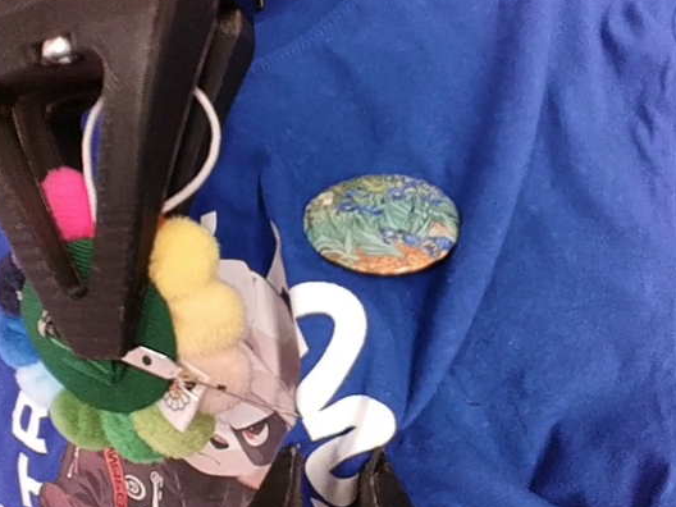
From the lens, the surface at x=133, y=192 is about 3 in away.
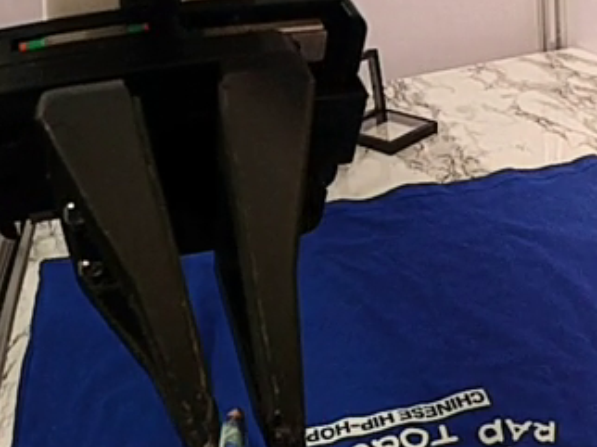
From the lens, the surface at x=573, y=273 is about 15 in away.
